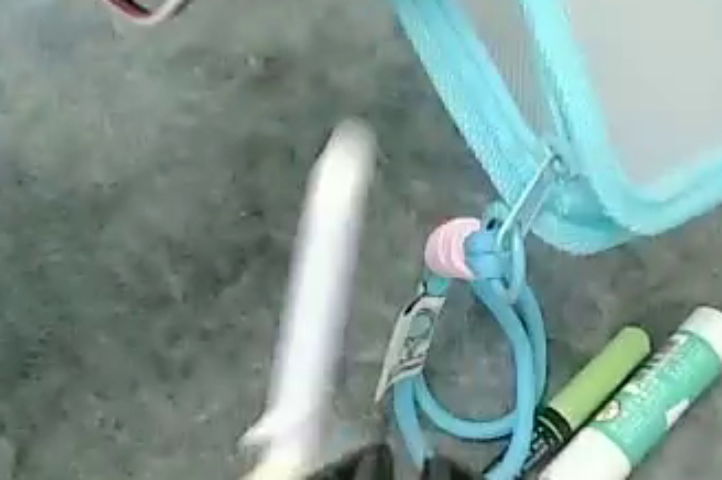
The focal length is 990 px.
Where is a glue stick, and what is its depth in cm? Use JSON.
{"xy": [641, 410], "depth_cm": 30.8}
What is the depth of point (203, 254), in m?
0.302
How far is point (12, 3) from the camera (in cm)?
30.6
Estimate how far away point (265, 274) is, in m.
0.305
